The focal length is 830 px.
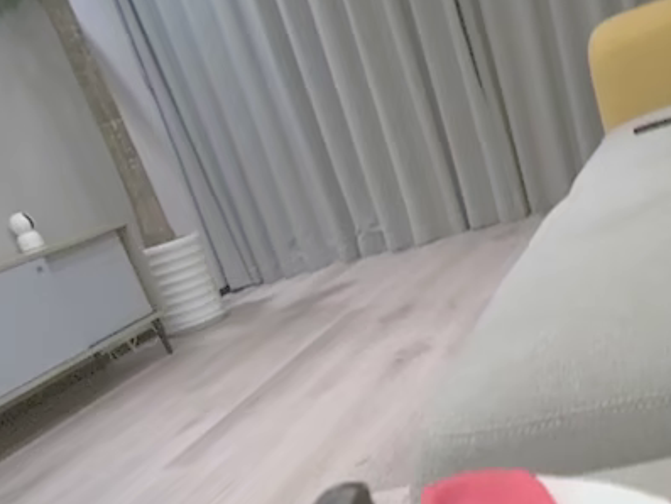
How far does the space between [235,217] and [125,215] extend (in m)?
0.627

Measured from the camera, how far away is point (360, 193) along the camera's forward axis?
415.2 centimetres

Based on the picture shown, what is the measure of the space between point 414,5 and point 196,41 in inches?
40.41

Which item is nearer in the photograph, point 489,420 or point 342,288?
point 489,420

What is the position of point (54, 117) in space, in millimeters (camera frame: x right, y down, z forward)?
(-1071, -495, 3796)

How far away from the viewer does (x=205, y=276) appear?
3.762 metres

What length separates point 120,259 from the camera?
129.31 inches

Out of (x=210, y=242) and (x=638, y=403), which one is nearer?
(x=638, y=403)

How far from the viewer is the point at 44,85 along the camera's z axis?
380.3 centimetres

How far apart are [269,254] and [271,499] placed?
286.8cm

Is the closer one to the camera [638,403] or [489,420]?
[638,403]

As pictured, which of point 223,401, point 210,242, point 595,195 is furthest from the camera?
point 210,242

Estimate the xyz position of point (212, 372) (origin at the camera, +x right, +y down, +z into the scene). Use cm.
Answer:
(-38.7, 38.8, 277.9)

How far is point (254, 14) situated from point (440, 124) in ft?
3.060

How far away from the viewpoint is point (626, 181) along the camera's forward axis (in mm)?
1324

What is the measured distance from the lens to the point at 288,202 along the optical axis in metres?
4.292

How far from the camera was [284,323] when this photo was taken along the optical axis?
3201 millimetres

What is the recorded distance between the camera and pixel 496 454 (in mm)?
620

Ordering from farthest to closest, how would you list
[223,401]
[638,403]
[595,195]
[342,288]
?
1. [342,288]
2. [223,401]
3. [595,195]
4. [638,403]

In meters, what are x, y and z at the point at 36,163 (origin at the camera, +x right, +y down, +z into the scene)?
(-1.103, -0.304, 3.628)

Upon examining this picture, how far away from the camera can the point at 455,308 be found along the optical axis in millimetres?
2572

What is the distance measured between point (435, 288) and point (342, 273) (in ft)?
3.692

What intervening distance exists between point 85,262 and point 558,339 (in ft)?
8.596
